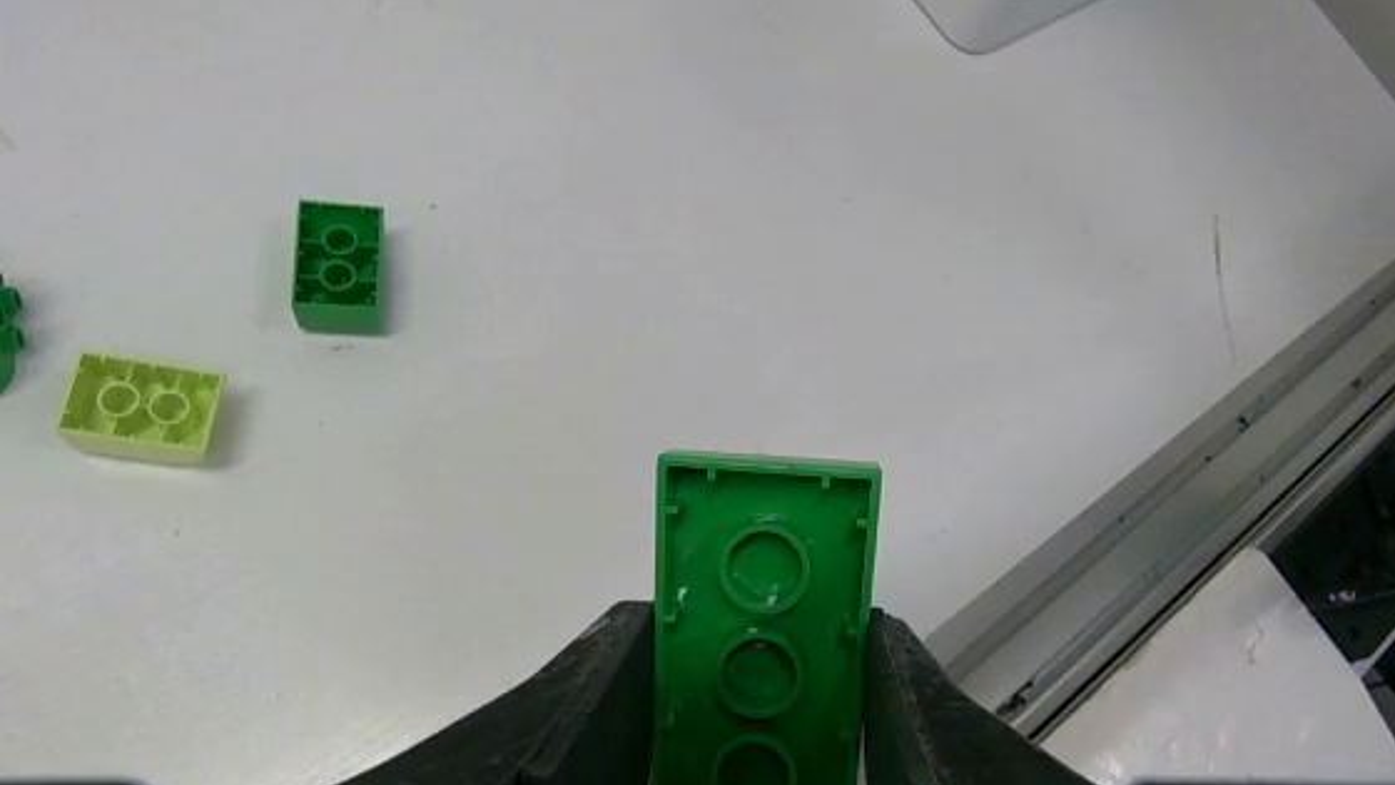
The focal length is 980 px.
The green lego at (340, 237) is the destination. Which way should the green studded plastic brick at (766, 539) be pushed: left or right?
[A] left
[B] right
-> A
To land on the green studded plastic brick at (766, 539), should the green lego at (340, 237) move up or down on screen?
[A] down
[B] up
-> A
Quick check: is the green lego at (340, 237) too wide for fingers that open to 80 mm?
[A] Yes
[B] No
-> B
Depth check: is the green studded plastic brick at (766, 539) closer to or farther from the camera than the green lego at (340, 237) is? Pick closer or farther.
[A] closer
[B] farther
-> A
